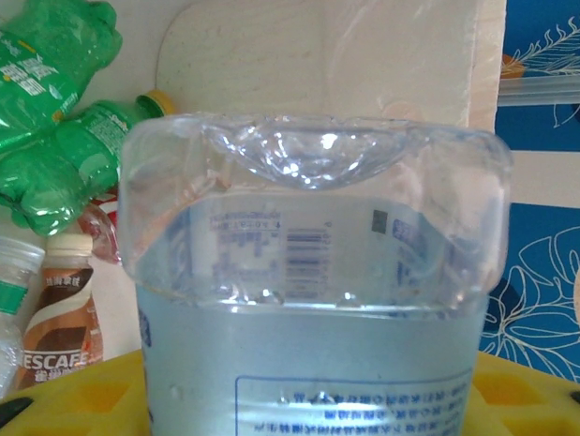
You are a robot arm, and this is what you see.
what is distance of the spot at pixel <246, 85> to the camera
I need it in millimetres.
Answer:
About 307 mm.
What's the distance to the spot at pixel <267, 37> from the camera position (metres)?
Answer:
About 0.291 m.
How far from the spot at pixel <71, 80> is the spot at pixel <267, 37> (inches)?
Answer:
About 5.8 in.
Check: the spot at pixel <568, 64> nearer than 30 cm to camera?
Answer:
No.
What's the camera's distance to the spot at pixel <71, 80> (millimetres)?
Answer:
About 252 mm.
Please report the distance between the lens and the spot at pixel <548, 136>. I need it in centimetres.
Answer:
About 72.7 cm.
